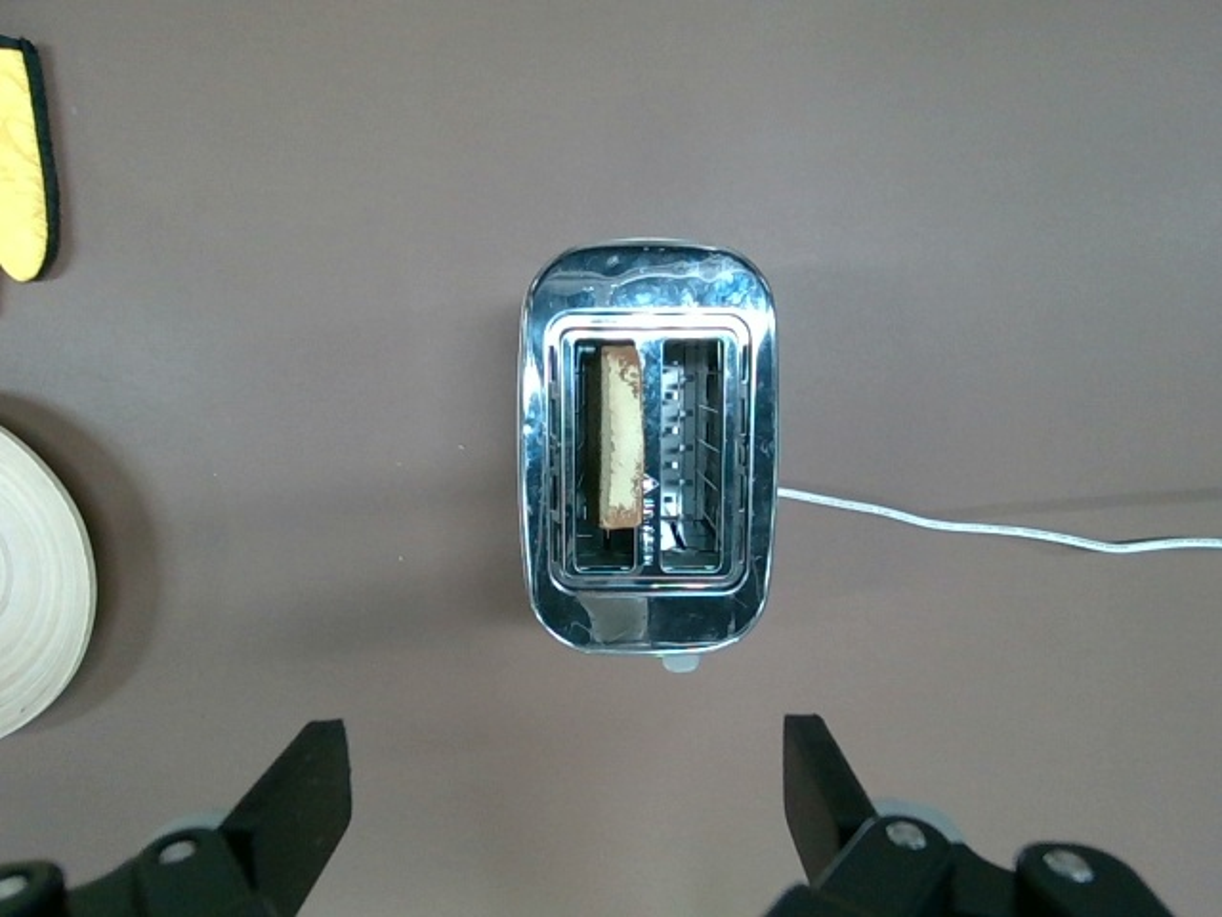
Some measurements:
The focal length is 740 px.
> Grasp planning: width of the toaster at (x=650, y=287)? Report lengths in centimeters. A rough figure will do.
15 centimeters.
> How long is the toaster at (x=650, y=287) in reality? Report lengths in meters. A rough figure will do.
0.25 meters.
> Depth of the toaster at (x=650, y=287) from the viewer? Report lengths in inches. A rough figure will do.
17 inches.
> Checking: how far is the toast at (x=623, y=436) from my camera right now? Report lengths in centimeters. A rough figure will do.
42 centimeters.
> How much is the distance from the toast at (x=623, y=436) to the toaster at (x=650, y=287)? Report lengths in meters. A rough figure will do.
0.09 meters.
